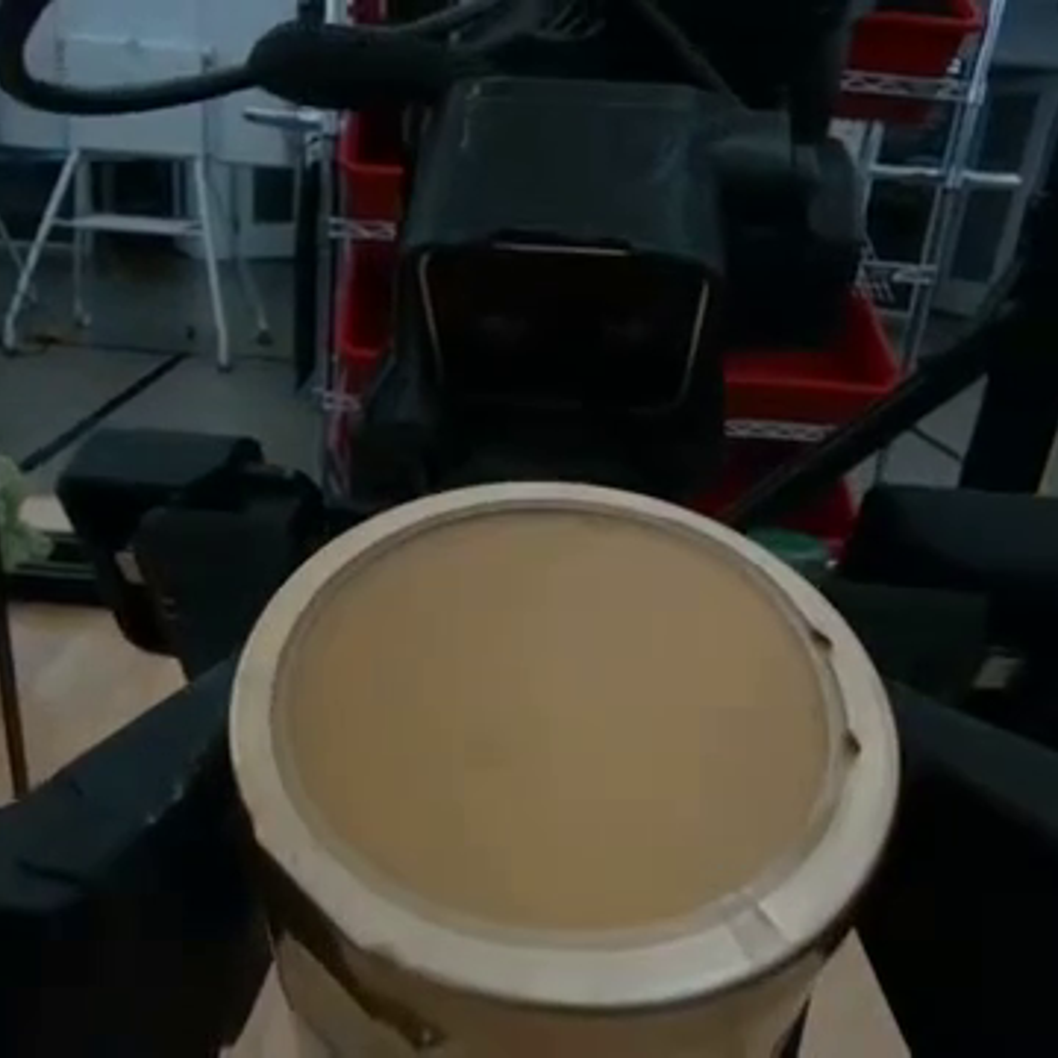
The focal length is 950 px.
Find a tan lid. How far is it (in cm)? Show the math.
Pixel: (551, 733)
Opposite edges: (233, 769), (897, 769)
Size in the image = 897 − 233 = 664 px
Actual size ≈ 5.5 cm
Distance from the camera = focal length × actual size / size in the image = 950 × 5.5 / 664 = 7.9 cm
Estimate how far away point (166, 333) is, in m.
5.003
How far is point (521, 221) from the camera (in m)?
0.135
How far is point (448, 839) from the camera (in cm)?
7.9
